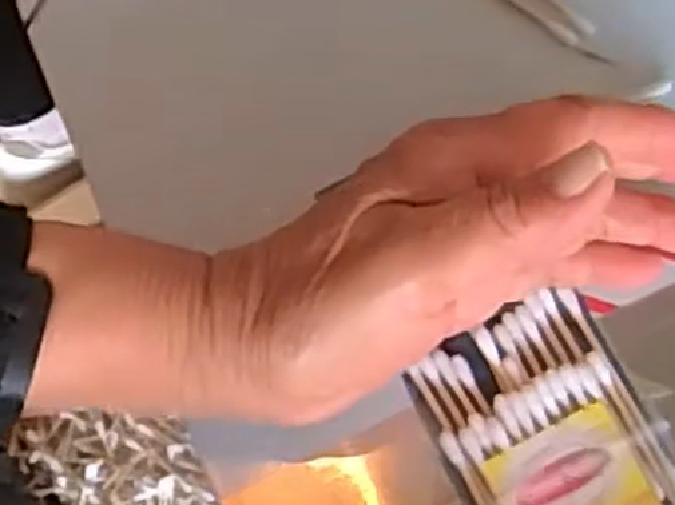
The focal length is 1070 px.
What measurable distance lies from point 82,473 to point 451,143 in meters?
0.528

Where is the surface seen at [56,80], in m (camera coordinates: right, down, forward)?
(-0.096, -0.059, 0.370)

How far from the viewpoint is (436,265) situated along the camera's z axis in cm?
24.5

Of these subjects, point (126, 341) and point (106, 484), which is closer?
point (126, 341)

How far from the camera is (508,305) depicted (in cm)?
32.1

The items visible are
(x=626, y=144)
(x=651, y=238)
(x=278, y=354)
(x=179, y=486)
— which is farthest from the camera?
(x=179, y=486)

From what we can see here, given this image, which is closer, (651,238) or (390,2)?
(651,238)

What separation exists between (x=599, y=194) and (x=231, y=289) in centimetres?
9.2

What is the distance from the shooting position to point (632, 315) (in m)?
0.323

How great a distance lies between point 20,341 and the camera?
0.824ft

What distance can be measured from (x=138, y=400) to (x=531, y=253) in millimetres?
103

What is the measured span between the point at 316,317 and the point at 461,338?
0.275 ft

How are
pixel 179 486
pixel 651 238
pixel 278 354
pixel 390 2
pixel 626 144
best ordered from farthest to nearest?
pixel 179 486
pixel 390 2
pixel 651 238
pixel 626 144
pixel 278 354

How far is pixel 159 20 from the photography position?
37.3 centimetres

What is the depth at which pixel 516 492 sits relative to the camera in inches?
11.83

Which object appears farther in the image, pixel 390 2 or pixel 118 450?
pixel 118 450

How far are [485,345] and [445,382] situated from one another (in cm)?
1.6

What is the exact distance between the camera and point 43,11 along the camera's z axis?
369mm

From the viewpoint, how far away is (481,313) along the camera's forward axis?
1.022ft

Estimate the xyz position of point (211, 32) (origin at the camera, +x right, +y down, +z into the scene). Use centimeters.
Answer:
(-4.4, -7.7, 37.4)

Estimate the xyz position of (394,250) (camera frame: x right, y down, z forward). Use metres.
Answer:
(0.013, 0.000, 0.244)

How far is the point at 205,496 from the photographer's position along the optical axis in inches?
28.04
